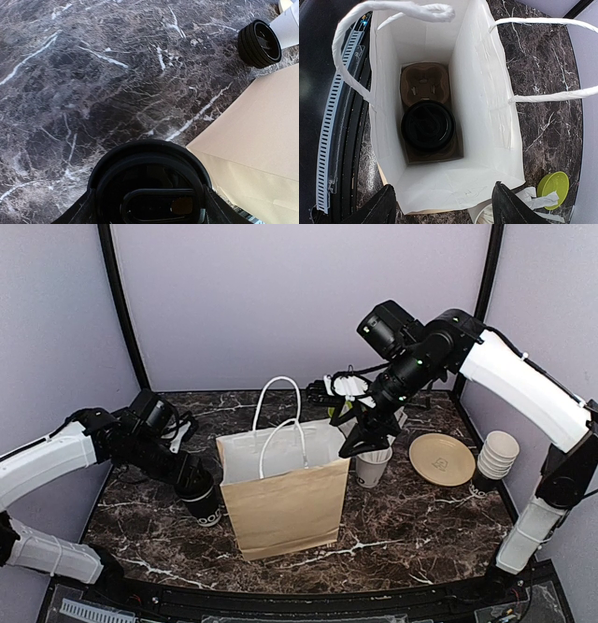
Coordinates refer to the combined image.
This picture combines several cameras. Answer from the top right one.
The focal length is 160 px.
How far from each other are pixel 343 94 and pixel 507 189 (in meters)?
0.41

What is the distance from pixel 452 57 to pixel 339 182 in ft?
1.32

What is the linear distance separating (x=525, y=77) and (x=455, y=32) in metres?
0.30

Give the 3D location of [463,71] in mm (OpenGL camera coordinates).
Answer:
(31, 67, -256)

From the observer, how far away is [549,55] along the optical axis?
0.47 meters

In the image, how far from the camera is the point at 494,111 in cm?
17.1

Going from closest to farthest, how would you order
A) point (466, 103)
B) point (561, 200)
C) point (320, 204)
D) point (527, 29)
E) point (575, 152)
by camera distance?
1. point (466, 103)
2. point (320, 204)
3. point (561, 200)
4. point (575, 152)
5. point (527, 29)

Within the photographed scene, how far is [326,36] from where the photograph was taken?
37.6cm

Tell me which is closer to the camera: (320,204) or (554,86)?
(320,204)

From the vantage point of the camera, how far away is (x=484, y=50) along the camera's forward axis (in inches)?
6.78

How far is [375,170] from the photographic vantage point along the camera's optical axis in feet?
1.11

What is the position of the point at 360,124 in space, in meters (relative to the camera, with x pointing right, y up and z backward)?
(-0.207, -0.030, -0.356)

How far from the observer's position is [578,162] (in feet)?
1.34

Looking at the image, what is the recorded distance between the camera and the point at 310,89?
0.34 m

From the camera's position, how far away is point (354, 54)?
0.38 m

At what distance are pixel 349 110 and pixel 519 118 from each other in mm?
444

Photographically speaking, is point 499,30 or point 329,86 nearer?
point 329,86
